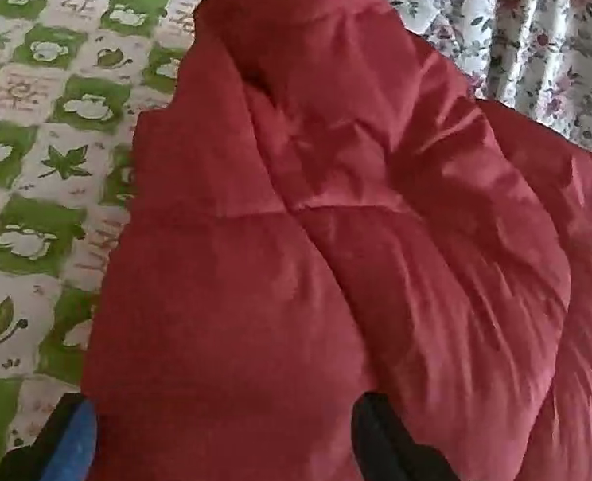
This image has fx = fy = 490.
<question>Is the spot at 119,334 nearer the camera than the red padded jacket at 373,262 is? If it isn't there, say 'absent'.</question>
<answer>Yes.</answer>
